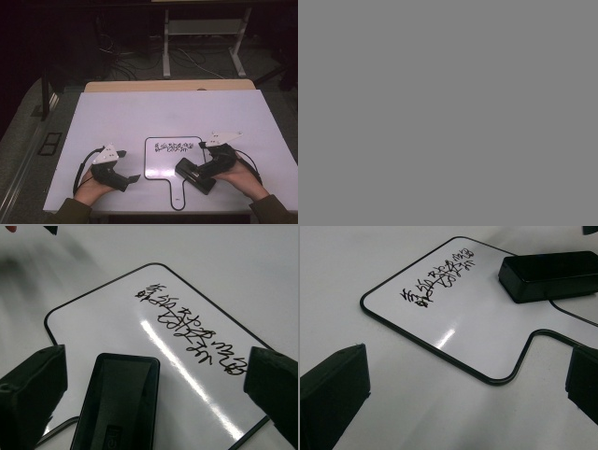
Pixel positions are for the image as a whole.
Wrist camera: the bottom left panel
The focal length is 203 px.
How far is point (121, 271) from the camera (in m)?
0.261
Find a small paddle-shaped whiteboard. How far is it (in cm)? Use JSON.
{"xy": [124, 319], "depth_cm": 21.3}
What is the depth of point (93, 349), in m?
0.194
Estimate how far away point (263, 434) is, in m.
0.145
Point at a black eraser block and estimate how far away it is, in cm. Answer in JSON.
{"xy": [122, 403], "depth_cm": 13.4}
